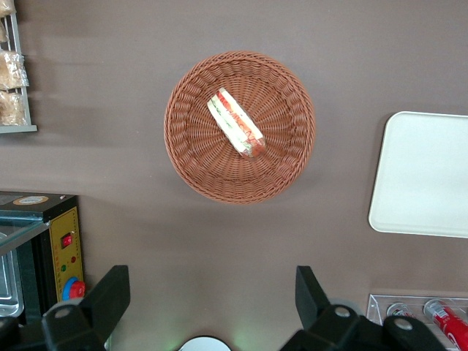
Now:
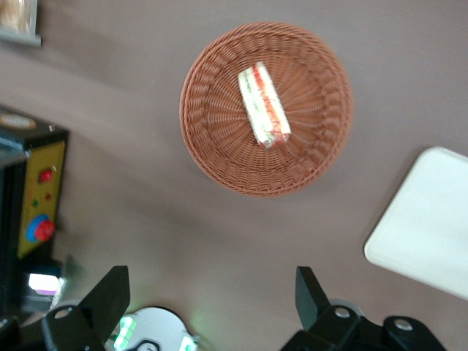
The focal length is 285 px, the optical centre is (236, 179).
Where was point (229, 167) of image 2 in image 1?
[224, 184]
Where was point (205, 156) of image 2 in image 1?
[199, 181]
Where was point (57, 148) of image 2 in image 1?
[71, 213]
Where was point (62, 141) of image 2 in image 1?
[74, 207]
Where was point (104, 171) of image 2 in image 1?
[117, 222]
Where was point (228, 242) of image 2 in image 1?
[245, 253]
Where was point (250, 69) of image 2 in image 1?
[215, 96]
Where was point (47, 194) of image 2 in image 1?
[72, 257]
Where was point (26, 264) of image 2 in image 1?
hidden
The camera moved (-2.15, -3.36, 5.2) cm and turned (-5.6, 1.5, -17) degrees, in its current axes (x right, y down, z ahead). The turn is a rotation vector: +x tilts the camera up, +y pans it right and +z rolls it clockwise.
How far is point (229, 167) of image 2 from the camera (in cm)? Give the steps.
Match in image 1: (224, 184)
Lens distortion: small
Corrected for the turn = (224, 184) rotated by (5.6, -1.5, 17) degrees = (220, 152)
Parallax in y = 152 - 167 = -15 px
Pixels from centre = 152 - 179 = -27 px
Depth = (focal length × move down - pixels from centre × move ahead) / parallax = (285 × (-3.36) - (-27) × 5.2) / (-15) = (-957.6 - (-140.4)) / (-15) = -817.2 / (-15) = 54.5 cm
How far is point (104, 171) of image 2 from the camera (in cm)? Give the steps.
Match in image 1: (117, 222)
Lens distortion: small
Corrected for the turn = (117, 222) rotated by (5.6, -1.5, 17) degrees = (105, 157)
Parallax in y = 157 - 171 = -14 px
Pixels from centre = 157 - 179 = -22 px
Depth = (focal length × move down - pixels from centre × move ahead) / parallax = (285 × (-3.36) - (-22) × 5.2) / (-14) = (-957.6 - (-114.4)) / (-14) = -843.2 / (-14) = 60.2 cm
